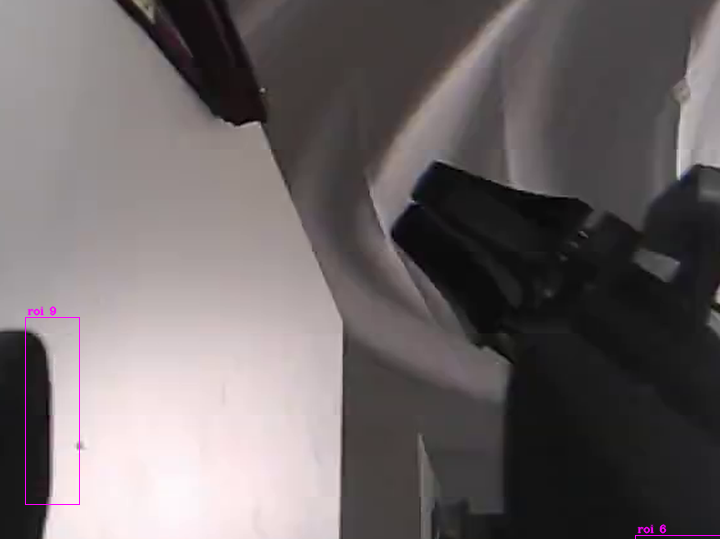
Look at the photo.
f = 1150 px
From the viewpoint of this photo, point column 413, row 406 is 2.67 metres away.
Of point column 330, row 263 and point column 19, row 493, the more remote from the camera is point column 330, row 263.
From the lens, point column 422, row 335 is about 2.45 metres away.
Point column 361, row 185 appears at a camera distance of 2.01 metres.
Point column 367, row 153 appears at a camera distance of 1.94 metres.
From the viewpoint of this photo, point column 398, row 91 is 1.82 metres away.
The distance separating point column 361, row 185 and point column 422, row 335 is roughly 0.54 metres.
